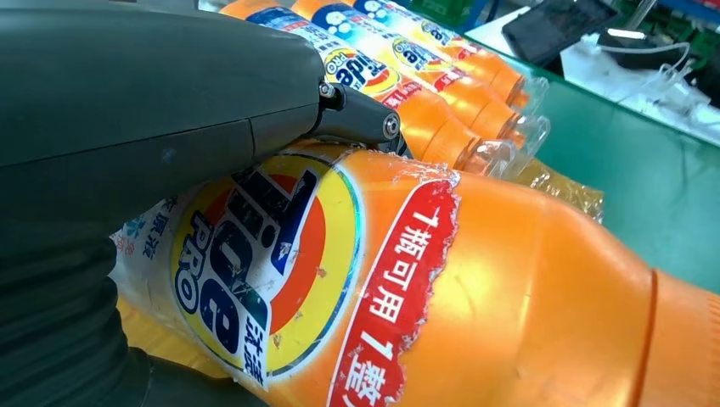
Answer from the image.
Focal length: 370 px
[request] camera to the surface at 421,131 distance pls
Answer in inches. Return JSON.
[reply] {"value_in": 9.6}
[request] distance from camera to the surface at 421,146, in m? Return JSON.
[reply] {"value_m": 0.242}
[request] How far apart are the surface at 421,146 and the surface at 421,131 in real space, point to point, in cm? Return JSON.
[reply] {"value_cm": 1.0}
